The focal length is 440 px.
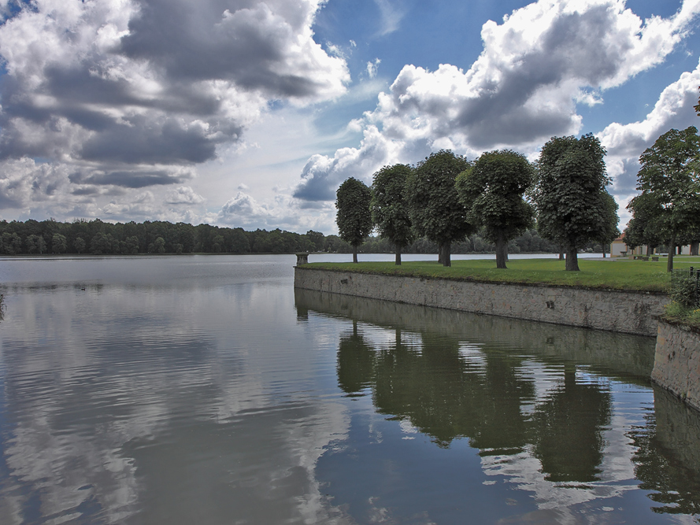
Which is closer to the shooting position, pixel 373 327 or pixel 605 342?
pixel 605 342

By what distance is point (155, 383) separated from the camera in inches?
370

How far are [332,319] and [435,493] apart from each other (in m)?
15.4

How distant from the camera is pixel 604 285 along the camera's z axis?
15.7 meters

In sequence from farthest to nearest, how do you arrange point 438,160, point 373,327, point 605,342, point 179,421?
1. point 438,160
2. point 373,327
3. point 605,342
4. point 179,421

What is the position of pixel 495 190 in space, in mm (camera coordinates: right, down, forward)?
(8484, -4213, 25619)

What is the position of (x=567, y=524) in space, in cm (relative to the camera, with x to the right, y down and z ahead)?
(217, 261, 438)

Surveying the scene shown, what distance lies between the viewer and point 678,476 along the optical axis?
5289 mm

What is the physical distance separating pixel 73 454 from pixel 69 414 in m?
1.83

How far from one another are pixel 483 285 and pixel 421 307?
4278 mm

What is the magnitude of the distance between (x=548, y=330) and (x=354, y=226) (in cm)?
2747

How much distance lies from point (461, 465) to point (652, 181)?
20062 millimetres

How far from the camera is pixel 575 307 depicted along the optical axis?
16.7 metres

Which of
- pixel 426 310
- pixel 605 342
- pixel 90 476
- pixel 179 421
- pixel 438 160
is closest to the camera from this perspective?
pixel 90 476

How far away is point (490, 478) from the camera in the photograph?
530 centimetres

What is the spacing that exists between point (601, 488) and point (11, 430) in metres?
8.32

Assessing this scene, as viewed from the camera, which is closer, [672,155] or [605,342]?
[605,342]

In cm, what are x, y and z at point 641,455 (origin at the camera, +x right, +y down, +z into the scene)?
(388, 257, 583)

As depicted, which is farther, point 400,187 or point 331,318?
point 400,187

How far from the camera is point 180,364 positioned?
11.2m

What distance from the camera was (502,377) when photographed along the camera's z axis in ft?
31.6

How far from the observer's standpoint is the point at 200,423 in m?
7.11

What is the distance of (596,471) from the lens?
5411 millimetres
